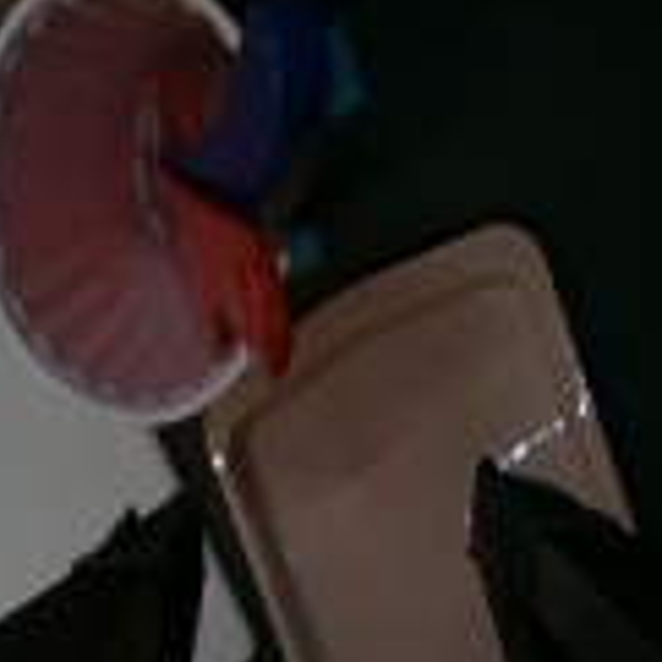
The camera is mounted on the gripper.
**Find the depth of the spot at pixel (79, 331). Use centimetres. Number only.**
27.6

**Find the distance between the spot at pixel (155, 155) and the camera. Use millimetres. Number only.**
342

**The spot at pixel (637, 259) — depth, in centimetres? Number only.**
33.4

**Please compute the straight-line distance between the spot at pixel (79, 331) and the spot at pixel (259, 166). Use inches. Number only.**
3.9

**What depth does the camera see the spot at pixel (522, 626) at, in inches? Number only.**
4.9

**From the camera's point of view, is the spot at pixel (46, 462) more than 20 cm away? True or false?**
true

